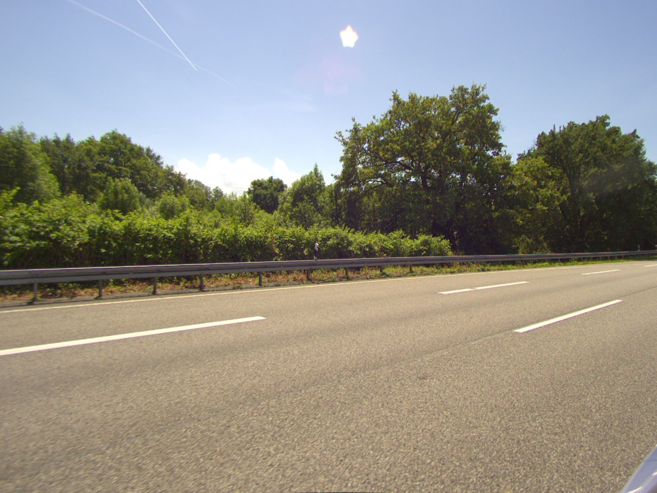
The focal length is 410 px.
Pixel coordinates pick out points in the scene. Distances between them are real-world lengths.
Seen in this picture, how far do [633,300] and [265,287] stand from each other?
32.4 ft

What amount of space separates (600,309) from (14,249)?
14.3 meters

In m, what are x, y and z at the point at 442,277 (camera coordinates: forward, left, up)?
(16.23, -4.60, -1.20)

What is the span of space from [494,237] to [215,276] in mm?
24156

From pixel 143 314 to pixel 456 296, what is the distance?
7.45m

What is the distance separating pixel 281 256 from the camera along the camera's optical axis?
16565 mm

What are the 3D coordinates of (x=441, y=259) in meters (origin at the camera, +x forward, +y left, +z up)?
(19.44, -5.44, -0.62)

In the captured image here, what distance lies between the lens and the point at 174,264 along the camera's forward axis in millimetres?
11519

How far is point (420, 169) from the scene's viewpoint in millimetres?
35593

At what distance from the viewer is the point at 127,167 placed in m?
76.9

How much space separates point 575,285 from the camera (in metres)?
13.4

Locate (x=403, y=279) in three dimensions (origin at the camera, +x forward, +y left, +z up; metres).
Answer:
(15.35, -2.86, -1.20)

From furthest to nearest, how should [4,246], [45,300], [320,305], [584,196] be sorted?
[584,196] → [4,246] → [45,300] → [320,305]

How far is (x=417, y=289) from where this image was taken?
12.2 metres

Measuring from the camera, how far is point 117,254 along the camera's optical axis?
42.0 feet

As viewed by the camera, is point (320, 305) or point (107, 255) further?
point (107, 255)

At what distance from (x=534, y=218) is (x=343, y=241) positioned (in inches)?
827

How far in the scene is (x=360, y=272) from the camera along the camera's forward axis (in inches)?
677

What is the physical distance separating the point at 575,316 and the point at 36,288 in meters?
12.8

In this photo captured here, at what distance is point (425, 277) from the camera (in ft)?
53.8

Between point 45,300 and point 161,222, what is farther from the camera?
point 161,222

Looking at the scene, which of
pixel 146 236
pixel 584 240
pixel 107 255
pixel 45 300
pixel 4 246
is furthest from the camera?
pixel 584 240

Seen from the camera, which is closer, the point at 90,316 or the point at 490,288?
the point at 90,316
